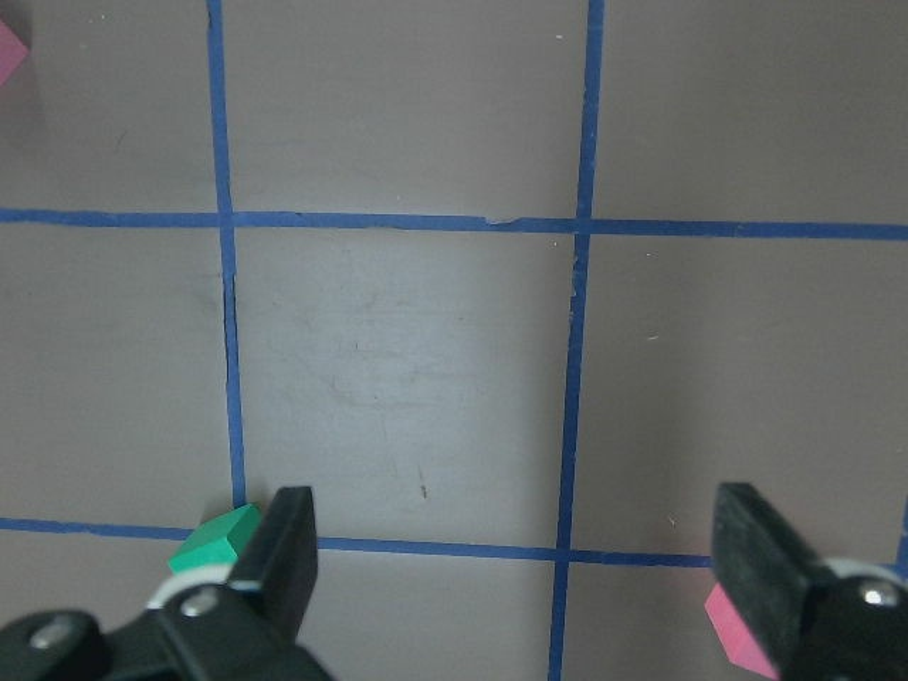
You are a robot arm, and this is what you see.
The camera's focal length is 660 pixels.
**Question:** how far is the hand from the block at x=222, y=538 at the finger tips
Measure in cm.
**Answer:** about 35.6 cm

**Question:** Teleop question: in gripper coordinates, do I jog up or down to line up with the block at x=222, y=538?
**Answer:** down

